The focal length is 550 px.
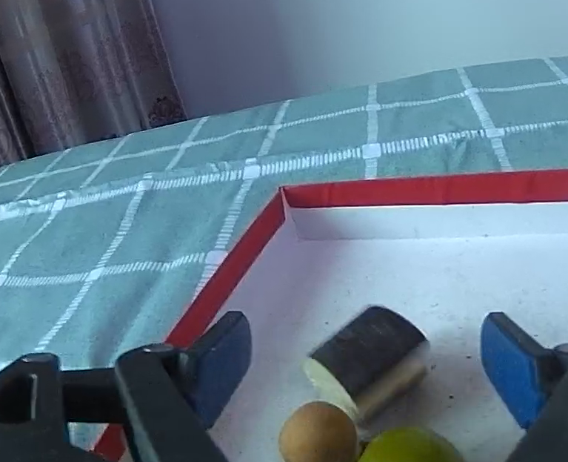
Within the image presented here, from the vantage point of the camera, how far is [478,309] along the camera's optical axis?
0.231 m

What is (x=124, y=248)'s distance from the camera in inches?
14.68

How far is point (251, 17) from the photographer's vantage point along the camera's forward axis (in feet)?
3.681

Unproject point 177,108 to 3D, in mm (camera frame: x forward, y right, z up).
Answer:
(1314, -266, 293)

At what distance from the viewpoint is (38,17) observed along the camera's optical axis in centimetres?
88.8

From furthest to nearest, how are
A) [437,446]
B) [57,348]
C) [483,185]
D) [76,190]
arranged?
[76,190], [57,348], [483,185], [437,446]

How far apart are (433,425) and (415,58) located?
3.168 feet

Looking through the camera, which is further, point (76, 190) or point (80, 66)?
point (80, 66)

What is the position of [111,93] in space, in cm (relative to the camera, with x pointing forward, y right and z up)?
(115.4, -38.8, 29.4)

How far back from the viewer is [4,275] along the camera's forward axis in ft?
1.254

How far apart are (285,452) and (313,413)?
0.059ft

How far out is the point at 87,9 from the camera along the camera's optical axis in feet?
3.488

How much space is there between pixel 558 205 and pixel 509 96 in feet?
0.700

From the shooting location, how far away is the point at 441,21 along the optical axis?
975 mm

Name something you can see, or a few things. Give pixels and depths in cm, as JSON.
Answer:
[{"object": "green fruit", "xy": [409, 451], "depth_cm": 14.8}, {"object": "round brown fruit", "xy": [318, 436], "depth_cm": 17.5}]

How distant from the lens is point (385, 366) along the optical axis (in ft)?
0.605

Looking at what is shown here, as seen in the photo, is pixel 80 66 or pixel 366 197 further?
pixel 80 66

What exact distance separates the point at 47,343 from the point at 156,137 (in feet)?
1.052
